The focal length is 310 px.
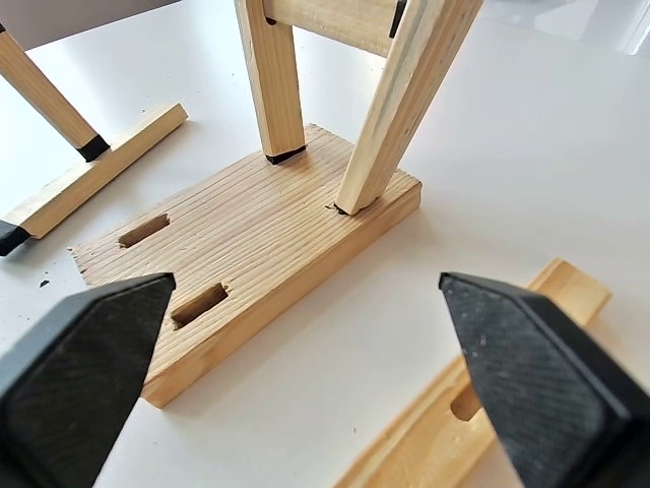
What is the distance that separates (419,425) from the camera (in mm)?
140

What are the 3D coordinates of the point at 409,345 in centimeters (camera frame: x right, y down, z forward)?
(5.4, 5.0, 18.3)

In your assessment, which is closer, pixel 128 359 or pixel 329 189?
pixel 128 359

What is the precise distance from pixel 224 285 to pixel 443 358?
137mm

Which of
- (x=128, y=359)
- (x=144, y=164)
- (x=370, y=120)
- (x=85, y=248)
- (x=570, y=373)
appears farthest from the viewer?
(x=144, y=164)

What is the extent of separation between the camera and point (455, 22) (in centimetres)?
13.3

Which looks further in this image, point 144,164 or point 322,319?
point 144,164

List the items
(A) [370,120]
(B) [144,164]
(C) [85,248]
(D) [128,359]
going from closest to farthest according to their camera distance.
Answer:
(D) [128,359] → (A) [370,120] → (C) [85,248] → (B) [144,164]

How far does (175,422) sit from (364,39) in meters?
0.231

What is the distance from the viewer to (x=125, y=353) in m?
0.072

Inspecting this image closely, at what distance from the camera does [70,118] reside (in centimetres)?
27.9

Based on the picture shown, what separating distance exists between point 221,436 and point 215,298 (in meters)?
0.077

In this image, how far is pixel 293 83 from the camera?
0.236 meters

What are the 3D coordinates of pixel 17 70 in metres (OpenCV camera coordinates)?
(-0.240, -0.152, 0.237)

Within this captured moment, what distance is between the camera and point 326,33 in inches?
7.05

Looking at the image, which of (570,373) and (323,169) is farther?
(323,169)

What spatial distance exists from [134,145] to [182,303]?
22.7cm

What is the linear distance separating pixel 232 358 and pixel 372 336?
0.087 meters

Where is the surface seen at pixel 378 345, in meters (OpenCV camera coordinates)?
(0.035, 0.051, 0.185)

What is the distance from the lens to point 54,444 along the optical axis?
52 millimetres

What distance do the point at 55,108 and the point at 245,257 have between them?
0.234 meters

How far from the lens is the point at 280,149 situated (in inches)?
10.14

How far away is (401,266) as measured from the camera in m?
0.219
